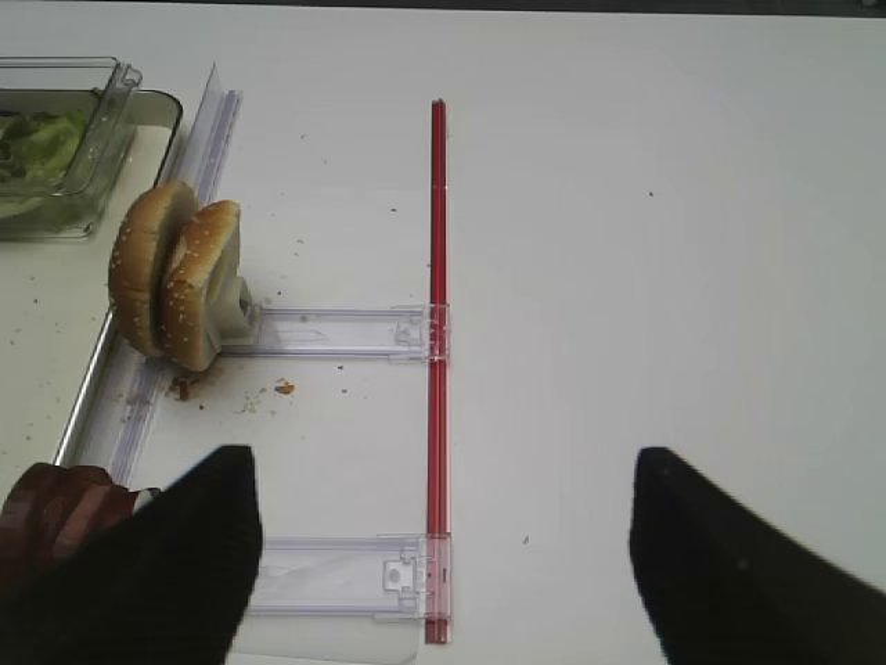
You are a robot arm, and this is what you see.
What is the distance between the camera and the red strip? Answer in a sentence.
From the viewpoint of this photo, the red strip is 0.395 m away.
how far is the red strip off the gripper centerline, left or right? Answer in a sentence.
The left-right offset of the red strip with respect to the end effector is 0.003 m to the left.
